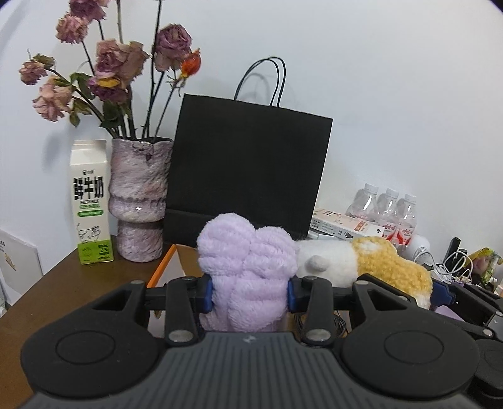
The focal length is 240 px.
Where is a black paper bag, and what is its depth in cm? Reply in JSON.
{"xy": [248, 169], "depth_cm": 37.7}
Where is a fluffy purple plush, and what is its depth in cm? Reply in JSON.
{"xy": [248, 271], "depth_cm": 11.3}
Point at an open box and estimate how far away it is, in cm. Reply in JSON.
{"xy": [163, 267], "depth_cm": 32.7}
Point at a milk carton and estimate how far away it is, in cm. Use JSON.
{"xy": [91, 201], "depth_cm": 35.1}
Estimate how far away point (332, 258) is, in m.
0.148
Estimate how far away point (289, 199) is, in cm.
38.6
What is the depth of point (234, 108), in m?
0.355
